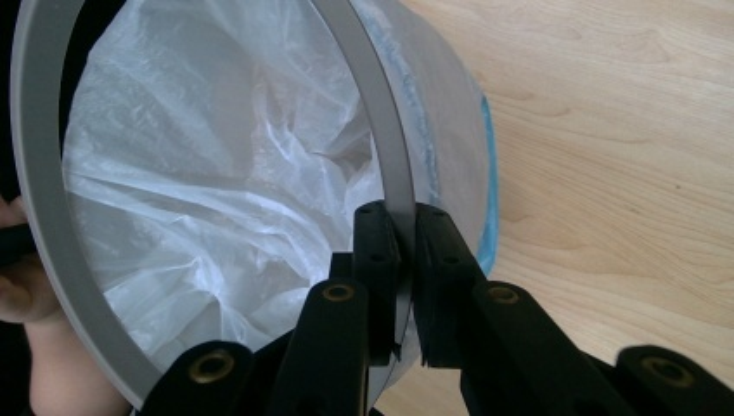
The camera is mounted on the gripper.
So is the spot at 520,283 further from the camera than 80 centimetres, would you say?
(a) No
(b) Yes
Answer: (a)
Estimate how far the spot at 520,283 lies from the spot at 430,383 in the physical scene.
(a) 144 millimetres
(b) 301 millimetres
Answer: (a)
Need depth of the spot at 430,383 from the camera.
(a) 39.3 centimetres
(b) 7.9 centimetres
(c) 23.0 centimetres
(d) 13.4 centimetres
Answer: (a)
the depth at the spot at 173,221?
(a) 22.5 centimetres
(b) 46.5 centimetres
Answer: (a)
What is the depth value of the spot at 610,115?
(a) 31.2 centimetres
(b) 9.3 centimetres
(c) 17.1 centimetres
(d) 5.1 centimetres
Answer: (a)
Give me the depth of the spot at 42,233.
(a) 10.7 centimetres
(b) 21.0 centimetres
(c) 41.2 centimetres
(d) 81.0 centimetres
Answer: (b)
